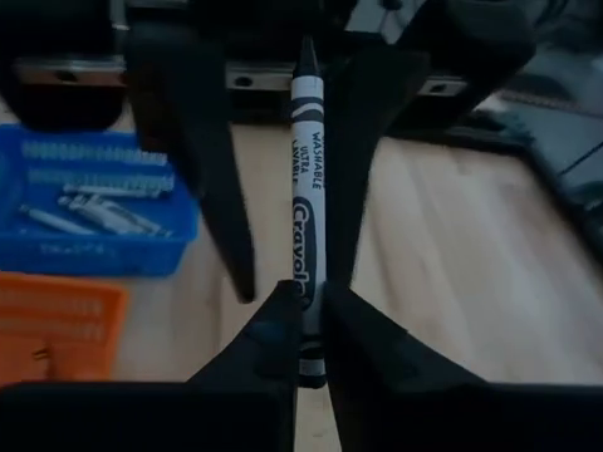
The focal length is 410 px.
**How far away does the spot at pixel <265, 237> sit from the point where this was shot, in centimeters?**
about 36.0 centimeters

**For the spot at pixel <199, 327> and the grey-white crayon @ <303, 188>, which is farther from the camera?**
the spot at pixel <199, 327>

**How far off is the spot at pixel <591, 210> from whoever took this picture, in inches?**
about 19.8 inches

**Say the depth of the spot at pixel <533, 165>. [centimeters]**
about 55.0 centimeters

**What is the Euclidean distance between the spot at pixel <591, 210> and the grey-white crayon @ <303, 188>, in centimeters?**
about 52.2 centimeters

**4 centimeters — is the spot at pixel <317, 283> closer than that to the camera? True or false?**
false

